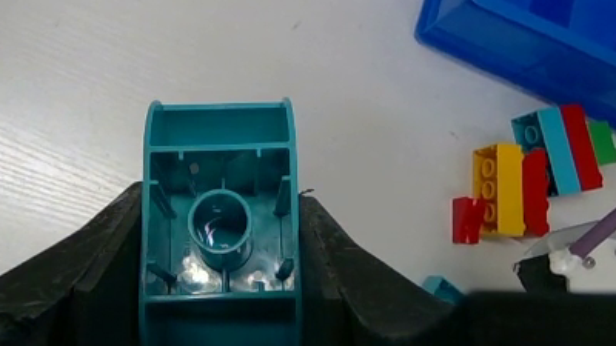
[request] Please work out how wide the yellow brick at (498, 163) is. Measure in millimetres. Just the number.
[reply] 33
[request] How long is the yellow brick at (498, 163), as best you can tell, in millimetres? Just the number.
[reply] 62
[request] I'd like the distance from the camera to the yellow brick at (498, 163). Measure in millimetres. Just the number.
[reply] 417
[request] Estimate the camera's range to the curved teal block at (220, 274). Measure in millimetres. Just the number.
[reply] 135
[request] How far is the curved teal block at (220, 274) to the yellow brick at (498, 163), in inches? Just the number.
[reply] 13.1
